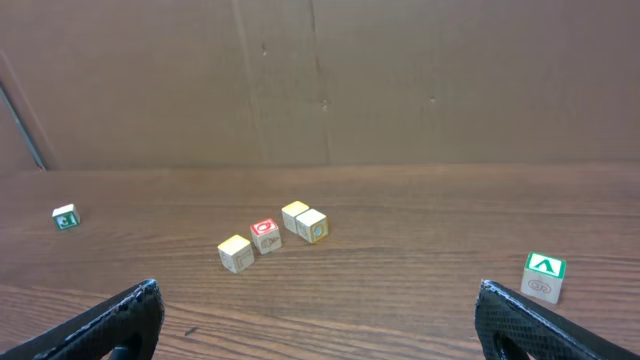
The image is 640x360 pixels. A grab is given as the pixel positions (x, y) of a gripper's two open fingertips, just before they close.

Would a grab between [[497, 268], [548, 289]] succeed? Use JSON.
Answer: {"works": false, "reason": "finger_hits_object"}

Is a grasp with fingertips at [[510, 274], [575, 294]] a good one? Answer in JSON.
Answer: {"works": true}

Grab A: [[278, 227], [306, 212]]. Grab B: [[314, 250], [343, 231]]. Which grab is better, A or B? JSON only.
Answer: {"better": "A", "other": "misses"}

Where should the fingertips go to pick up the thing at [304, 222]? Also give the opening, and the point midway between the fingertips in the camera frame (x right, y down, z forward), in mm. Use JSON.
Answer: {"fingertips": [[279, 222], [321, 240]], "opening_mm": 81, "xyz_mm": [-24, 71, 440]}

